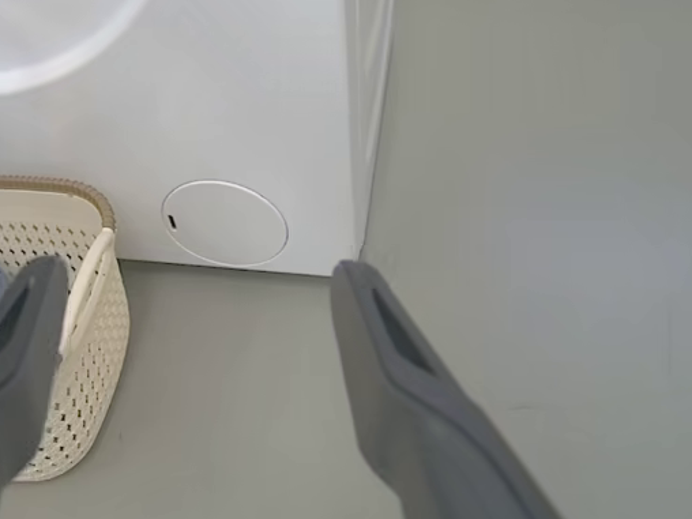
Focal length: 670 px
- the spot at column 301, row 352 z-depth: 58 cm
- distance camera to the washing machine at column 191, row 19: 41 cm
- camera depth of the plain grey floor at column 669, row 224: 65 cm
